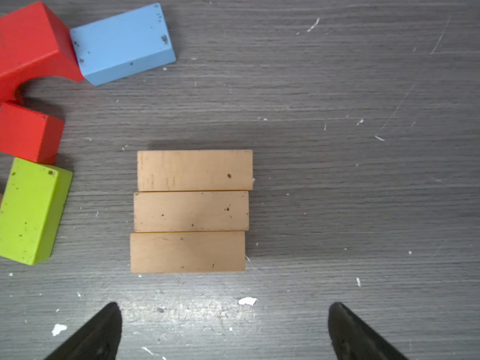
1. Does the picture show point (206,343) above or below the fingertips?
below
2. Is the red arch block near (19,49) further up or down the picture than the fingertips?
up
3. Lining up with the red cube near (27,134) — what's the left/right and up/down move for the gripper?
left: 12.9 cm and up: 5.5 cm
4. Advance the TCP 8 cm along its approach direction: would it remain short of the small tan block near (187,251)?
no
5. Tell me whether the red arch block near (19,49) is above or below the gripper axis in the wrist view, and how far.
up: 10.0 cm
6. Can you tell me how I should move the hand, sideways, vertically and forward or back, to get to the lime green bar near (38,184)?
left: 12.3 cm, up: 2.8 cm and forward: 6.4 cm
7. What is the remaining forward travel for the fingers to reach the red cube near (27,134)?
7.8 cm
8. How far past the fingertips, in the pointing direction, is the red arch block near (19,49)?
8.2 cm
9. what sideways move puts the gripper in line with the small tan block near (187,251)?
left: 2.5 cm
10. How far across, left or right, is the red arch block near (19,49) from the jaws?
left: 11.8 cm
